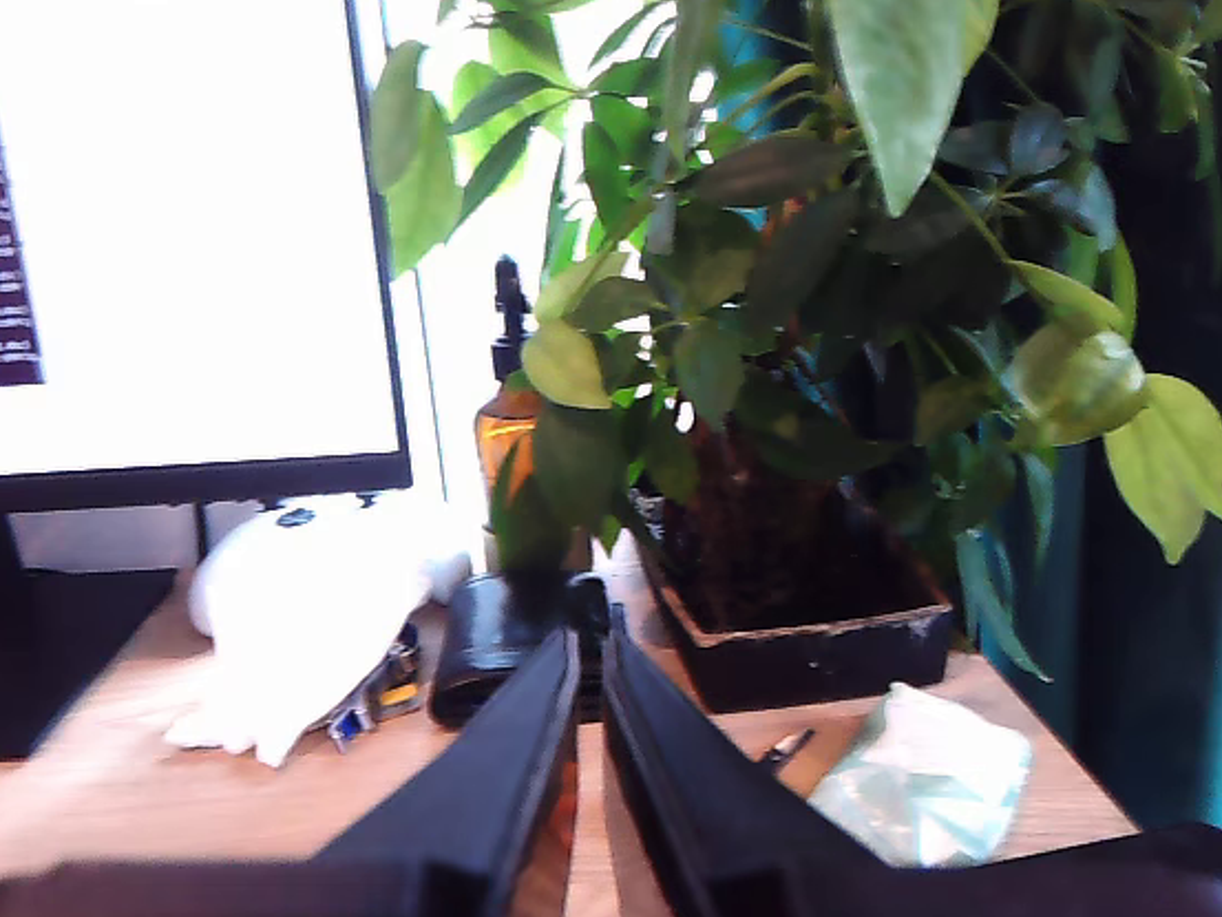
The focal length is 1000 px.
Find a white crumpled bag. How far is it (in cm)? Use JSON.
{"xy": [926, 778], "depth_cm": 37.7}
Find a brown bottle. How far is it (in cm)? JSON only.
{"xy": [509, 434], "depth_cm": 53.2}
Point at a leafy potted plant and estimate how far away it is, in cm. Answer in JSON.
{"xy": [825, 290], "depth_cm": 39.5}
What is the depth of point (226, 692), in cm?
48.1
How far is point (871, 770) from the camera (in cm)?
38.4
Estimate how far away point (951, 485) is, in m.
0.51
